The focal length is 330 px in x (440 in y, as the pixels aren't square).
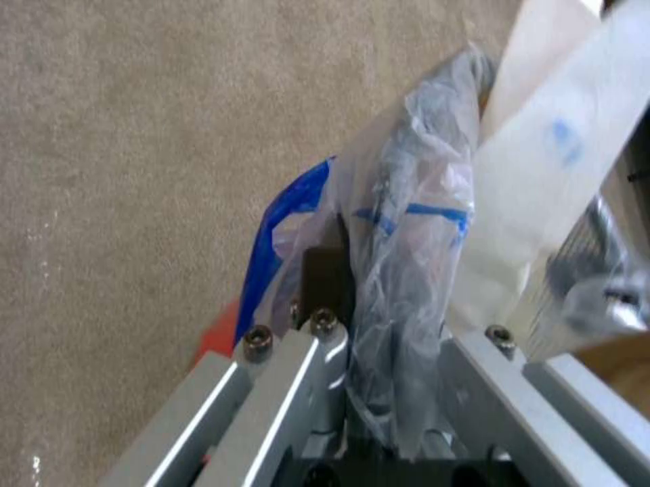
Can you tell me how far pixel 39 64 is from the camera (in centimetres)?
37.7

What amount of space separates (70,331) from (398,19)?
78.2 cm

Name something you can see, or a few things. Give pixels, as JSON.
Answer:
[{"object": "clear bag liner", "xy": [405, 224]}]

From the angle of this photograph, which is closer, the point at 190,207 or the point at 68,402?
the point at 68,402

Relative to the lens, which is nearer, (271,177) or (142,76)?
(142,76)

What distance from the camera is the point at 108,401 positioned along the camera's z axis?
0.355 metres

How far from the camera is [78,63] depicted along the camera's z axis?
1.306 ft

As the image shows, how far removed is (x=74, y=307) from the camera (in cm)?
35.3

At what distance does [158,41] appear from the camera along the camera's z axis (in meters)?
0.456

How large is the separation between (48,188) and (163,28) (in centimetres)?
22.3

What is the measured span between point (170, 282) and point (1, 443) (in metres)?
0.183

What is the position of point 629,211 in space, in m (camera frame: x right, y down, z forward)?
(1.370, -0.110, 1.486)

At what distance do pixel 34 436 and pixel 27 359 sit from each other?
0.186 feet

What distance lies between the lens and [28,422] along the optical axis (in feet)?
1.045

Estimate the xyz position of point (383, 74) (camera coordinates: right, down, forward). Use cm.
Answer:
(12.5, -27.7, 71.7)

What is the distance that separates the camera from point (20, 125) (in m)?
0.357

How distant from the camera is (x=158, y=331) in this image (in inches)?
15.46

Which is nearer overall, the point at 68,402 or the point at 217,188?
the point at 68,402
